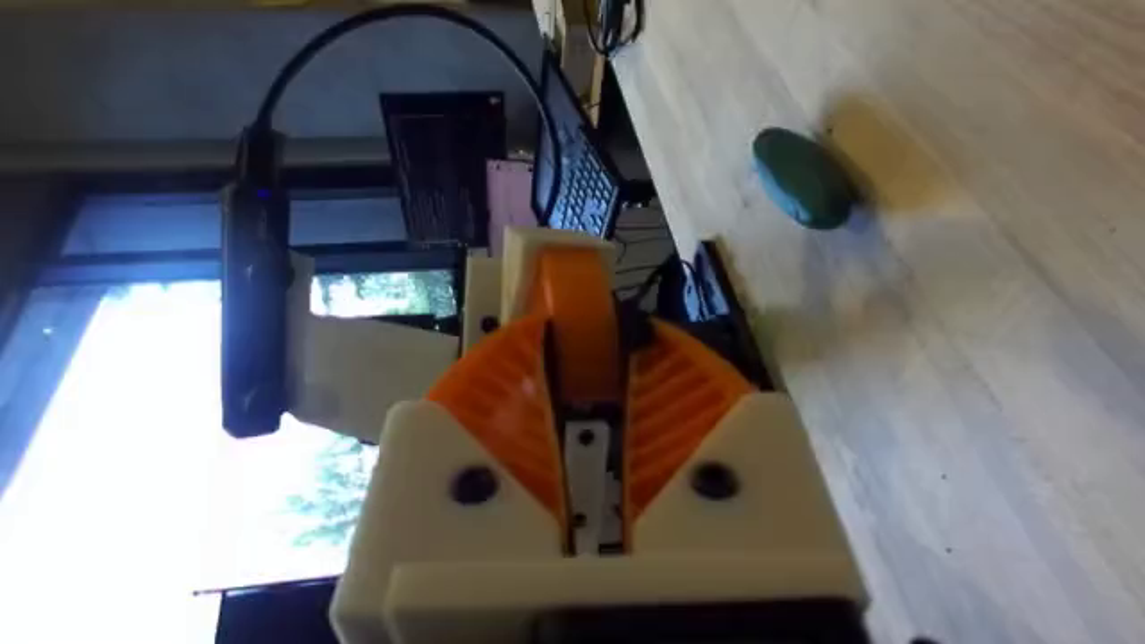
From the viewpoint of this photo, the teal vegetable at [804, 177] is 32.2 centimeters away.
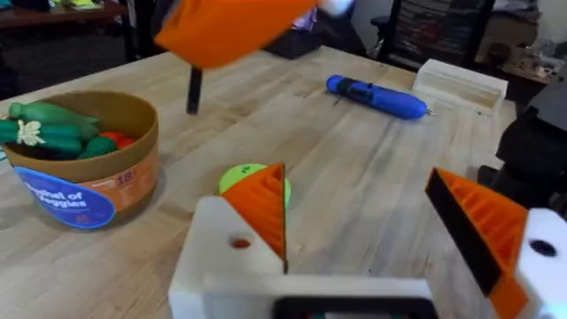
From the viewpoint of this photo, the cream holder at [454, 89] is 76.1 centimeters away.
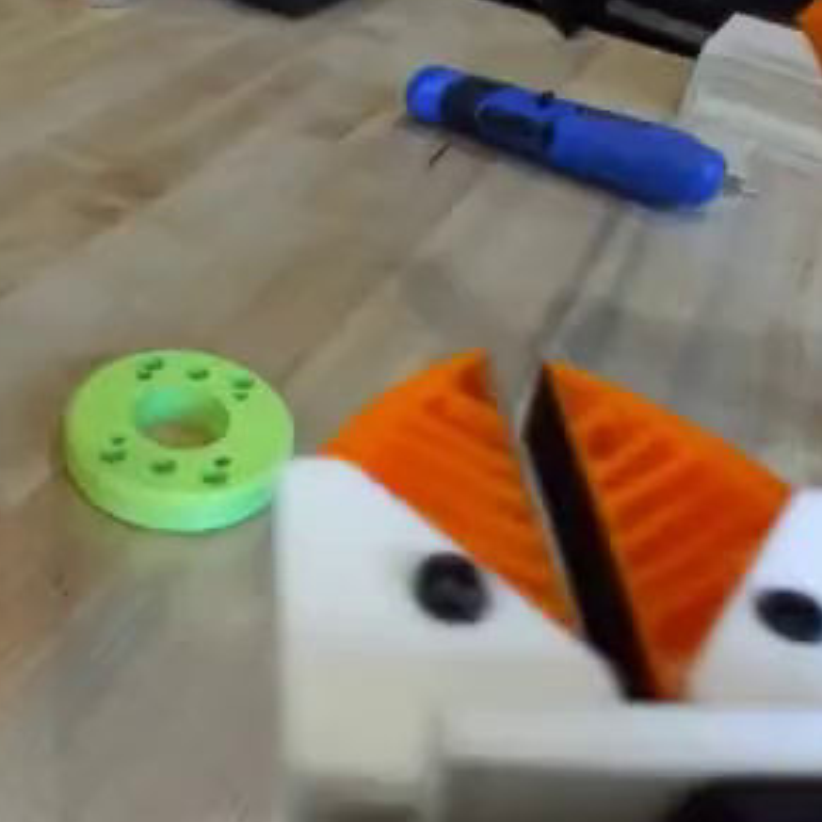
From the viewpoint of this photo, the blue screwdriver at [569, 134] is 65.8 centimeters away.
